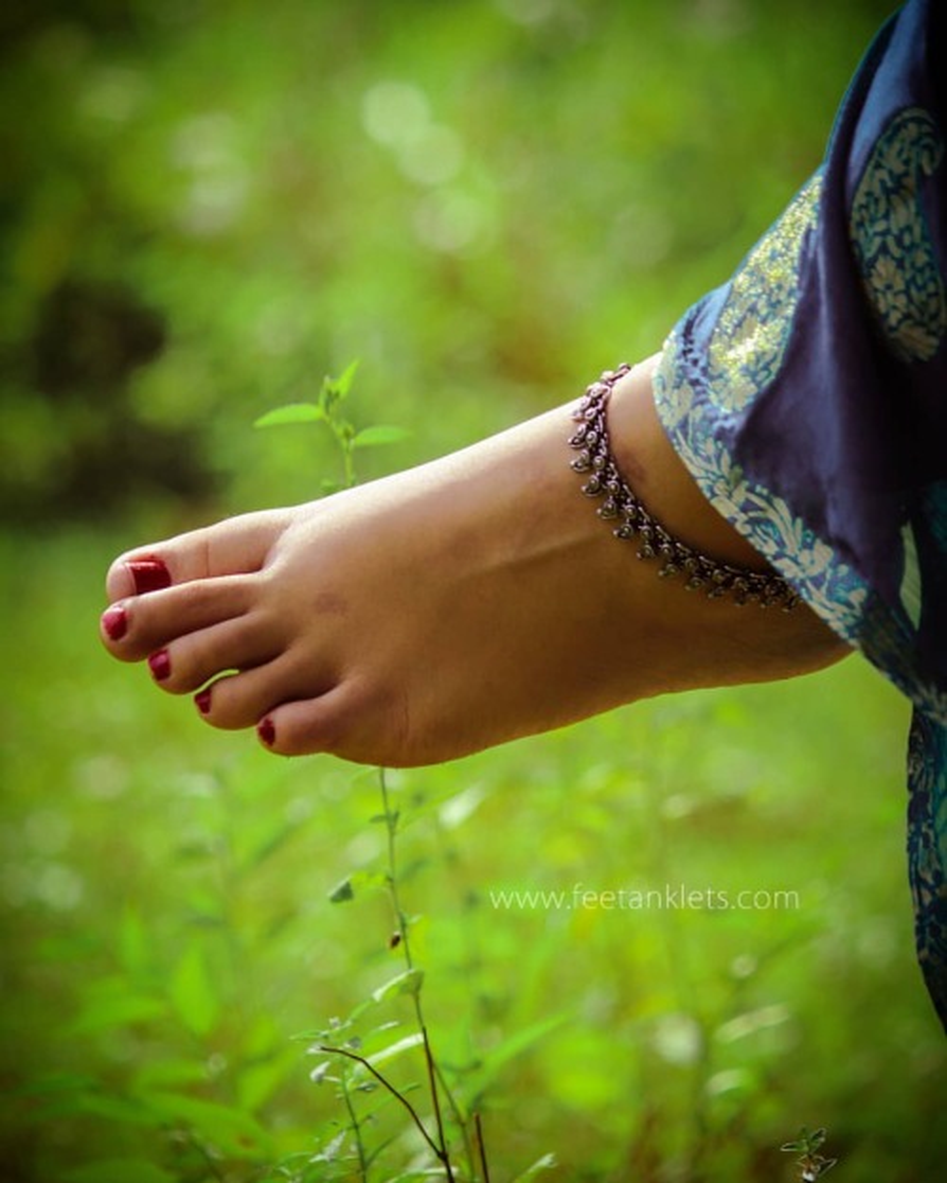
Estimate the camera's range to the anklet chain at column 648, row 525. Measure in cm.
56.2 centimeters
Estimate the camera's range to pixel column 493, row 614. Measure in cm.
58.8 centimeters
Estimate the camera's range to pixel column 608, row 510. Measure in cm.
56.8 centimeters
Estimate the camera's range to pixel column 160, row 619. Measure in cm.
59.0 centimeters
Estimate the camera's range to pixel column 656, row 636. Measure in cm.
58.6 centimeters
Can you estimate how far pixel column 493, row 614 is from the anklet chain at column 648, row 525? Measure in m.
0.058 meters
